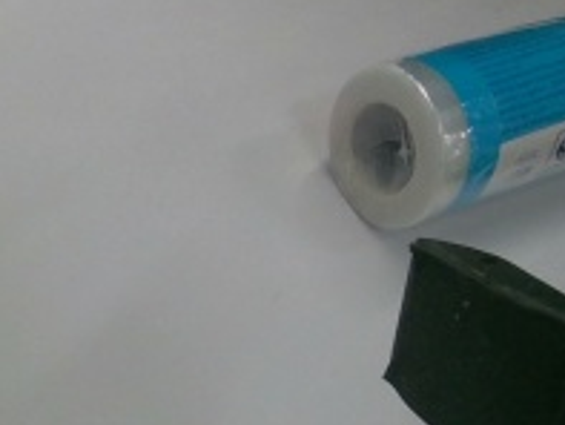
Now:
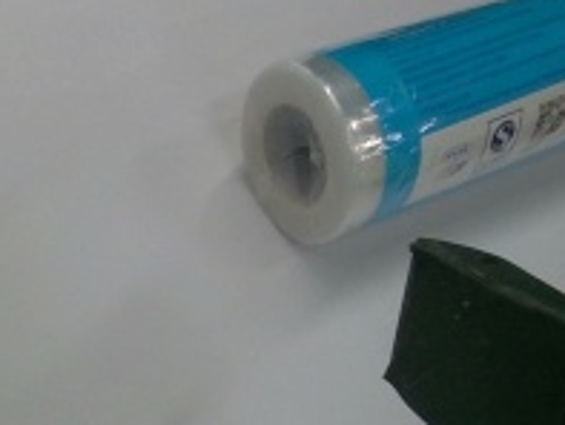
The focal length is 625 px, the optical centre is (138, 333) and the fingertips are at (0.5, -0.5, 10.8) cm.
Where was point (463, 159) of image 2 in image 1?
[531, 164]
